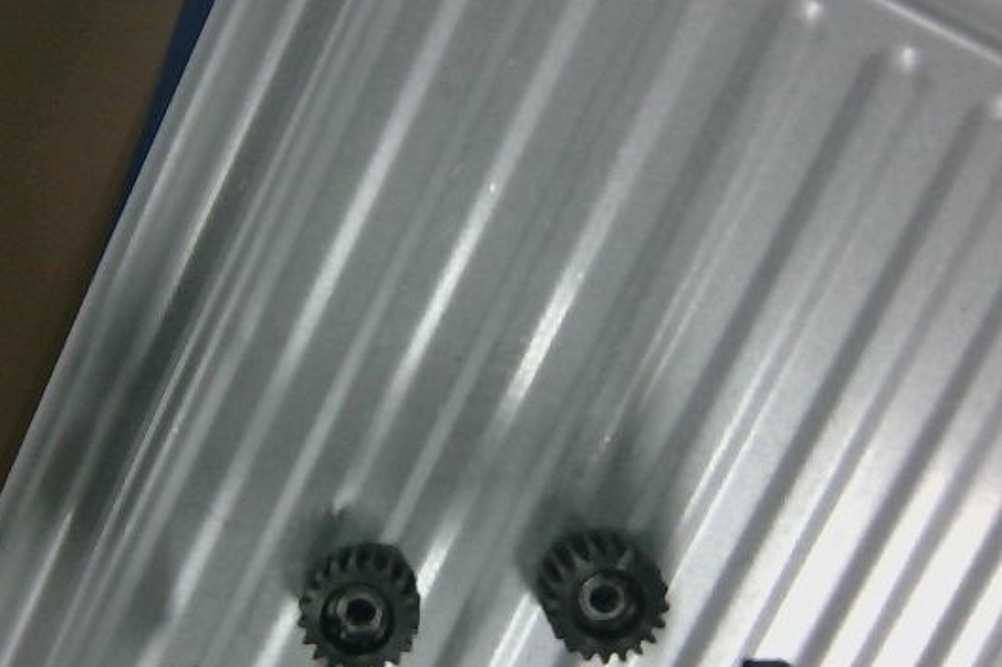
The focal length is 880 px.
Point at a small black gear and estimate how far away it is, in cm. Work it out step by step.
Position in the image: (362, 603)
Edge pixels: (301, 609), (418, 609)
Size in the image = 418 - 301 = 117 px
Real size ≈ 2.1 cm
Distance = focal length * real size / size in the image = 880 * 2.1 / 117 = 15.8 cm
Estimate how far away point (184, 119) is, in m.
0.154
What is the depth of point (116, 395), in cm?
16.2
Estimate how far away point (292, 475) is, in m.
0.163
